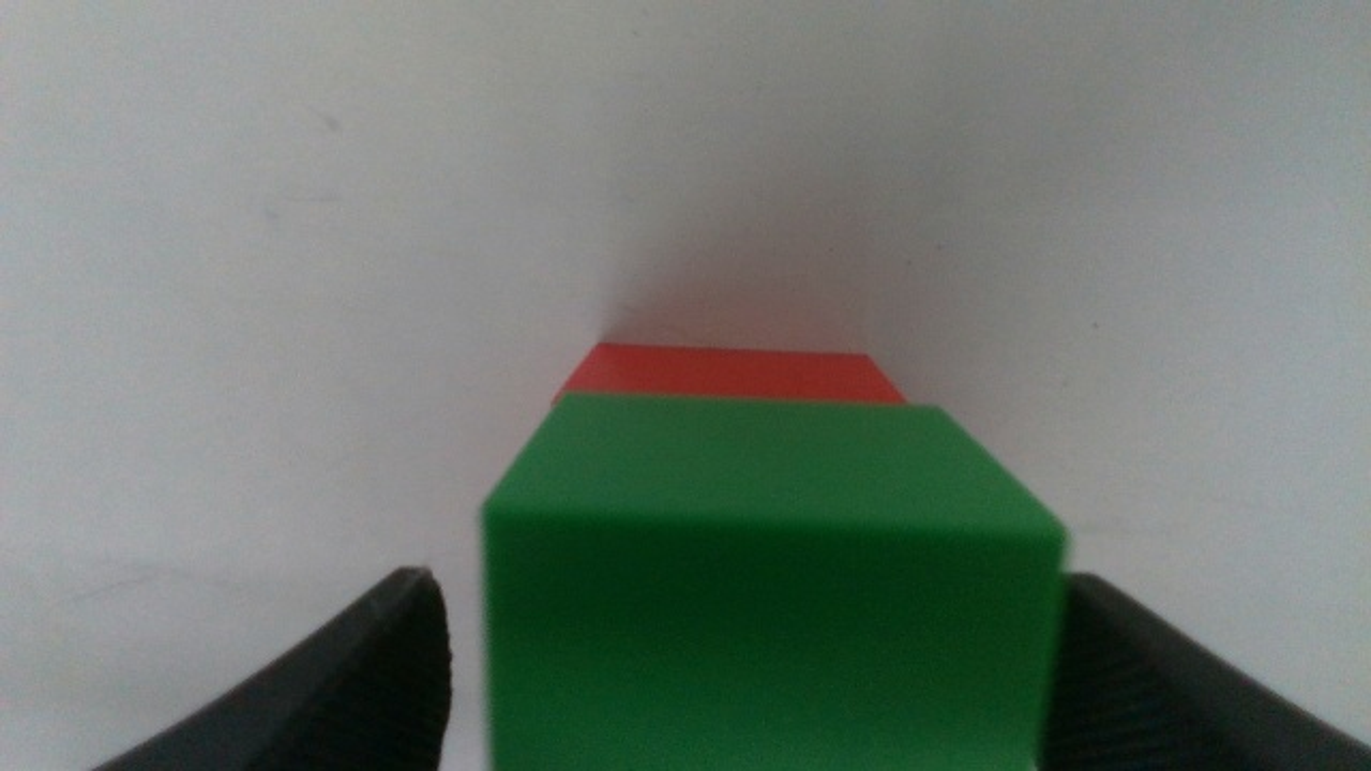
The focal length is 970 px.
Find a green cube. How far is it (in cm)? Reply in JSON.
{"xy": [774, 564], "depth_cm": 9.7}
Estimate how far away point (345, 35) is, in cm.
16.4
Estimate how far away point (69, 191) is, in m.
0.172
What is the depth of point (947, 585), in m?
0.101
